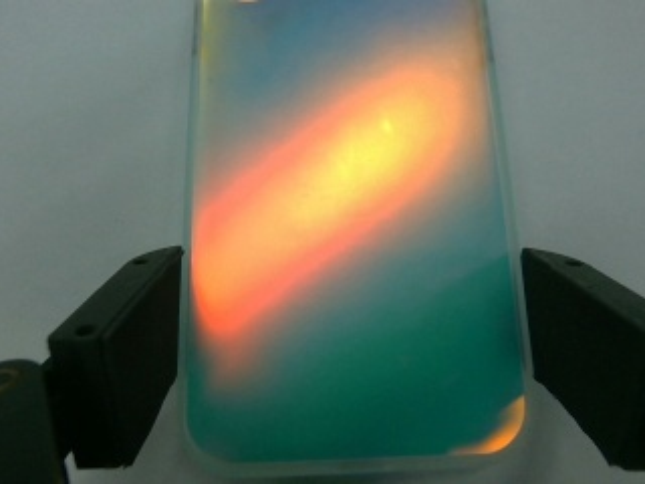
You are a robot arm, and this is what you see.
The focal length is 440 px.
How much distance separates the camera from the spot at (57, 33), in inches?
About 4.9 inches.
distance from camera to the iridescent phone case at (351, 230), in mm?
Roughly 92 millimeters from the viewpoint.
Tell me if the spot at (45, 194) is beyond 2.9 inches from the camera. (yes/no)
yes
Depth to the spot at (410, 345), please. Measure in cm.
8.8 centimeters or so.
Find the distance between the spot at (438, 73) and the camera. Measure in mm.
Approximately 101 millimeters.
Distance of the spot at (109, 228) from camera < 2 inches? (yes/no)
no
